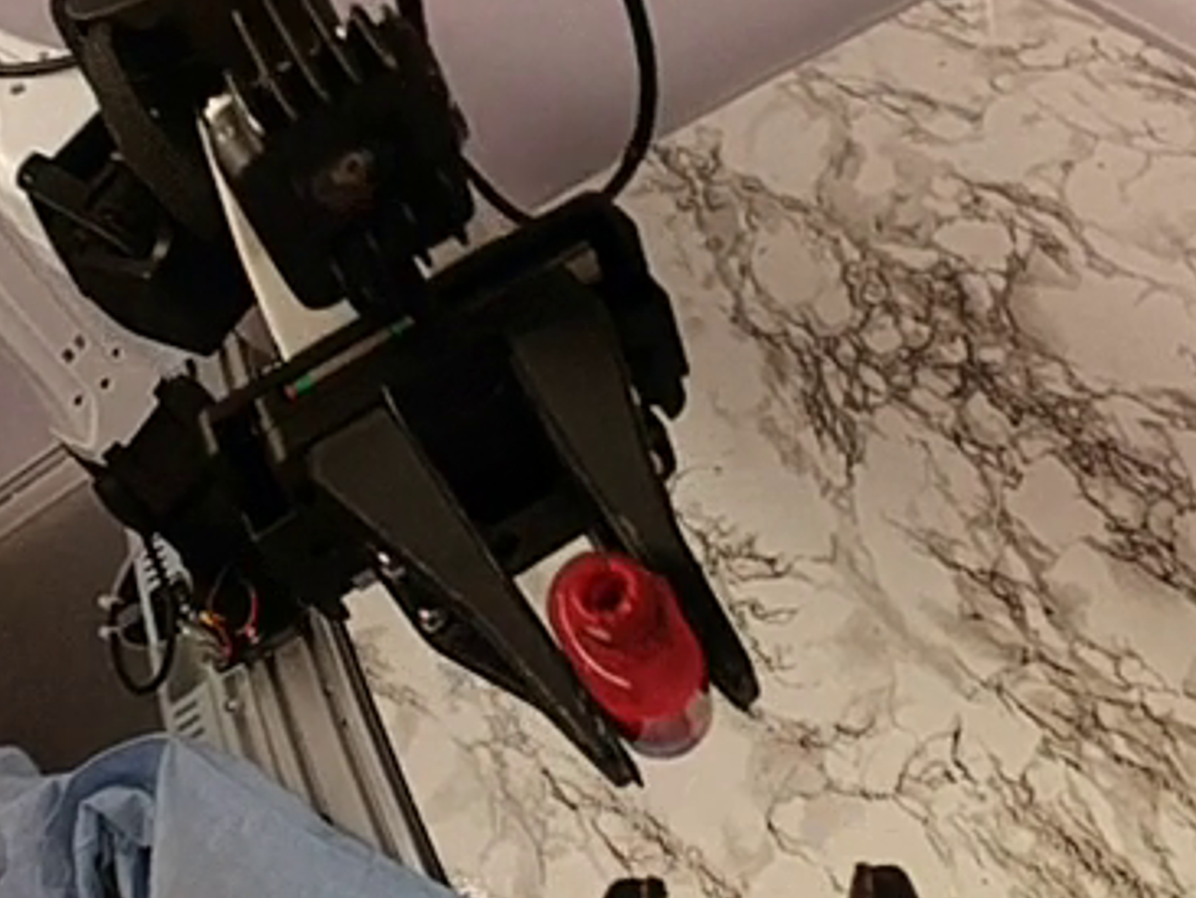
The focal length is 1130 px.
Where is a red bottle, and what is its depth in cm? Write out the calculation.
Position in the image: (625, 638)
Edges: (582, 680), (683, 627)
Size in the image = √((683 - 582)² + (680 - 627)²) = 114 px
Real size ≈ 1.8 cm
Distance from the camera = focal length × real size / size in the image = 1130 × 1.8 / 114 = 17.8 cm
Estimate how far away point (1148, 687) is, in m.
0.49
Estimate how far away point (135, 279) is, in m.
0.30
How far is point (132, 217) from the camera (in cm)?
30.0
